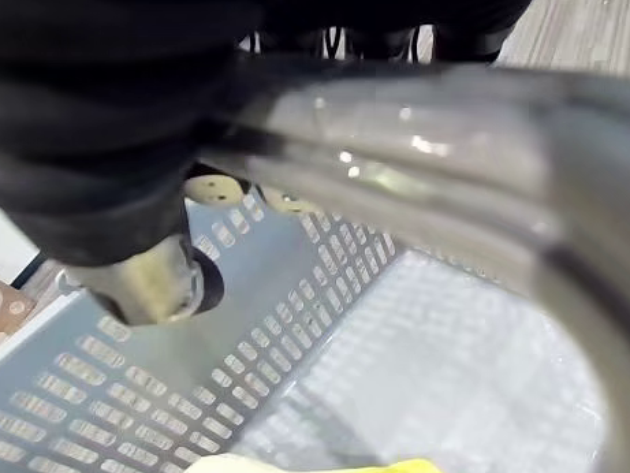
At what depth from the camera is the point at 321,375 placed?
29.9 centimetres

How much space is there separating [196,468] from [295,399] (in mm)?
78

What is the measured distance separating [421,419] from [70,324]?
0.693ft

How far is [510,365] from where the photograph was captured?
26.0 centimetres

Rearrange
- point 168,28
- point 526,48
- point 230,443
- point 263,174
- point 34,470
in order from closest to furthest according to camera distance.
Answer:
point 168,28, point 263,174, point 34,470, point 230,443, point 526,48

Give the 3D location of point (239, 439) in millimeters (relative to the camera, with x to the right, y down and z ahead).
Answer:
(-50, 135, 279)

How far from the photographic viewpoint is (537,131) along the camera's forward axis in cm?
4.8

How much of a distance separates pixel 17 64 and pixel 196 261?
0.055 m

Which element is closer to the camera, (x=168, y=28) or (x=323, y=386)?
(x=168, y=28)

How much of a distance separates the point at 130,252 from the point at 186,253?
0.050 ft

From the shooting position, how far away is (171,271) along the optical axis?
0.083 m

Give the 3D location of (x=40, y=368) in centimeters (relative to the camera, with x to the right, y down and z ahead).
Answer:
(-12.5, 6.0, 18.5)

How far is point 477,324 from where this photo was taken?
0.285 m

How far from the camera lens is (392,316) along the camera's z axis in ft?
1.019

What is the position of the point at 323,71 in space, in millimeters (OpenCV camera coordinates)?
(1, -26, 63)

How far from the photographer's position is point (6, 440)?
0.185 meters

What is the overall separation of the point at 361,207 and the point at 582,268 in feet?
0.095

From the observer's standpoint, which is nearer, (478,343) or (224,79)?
(224,79)

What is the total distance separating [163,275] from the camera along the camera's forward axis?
0.266 feet

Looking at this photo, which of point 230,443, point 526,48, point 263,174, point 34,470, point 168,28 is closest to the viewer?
point 168,28

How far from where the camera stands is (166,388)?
9.22 inches

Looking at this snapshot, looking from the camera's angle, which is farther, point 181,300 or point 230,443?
point 230,443
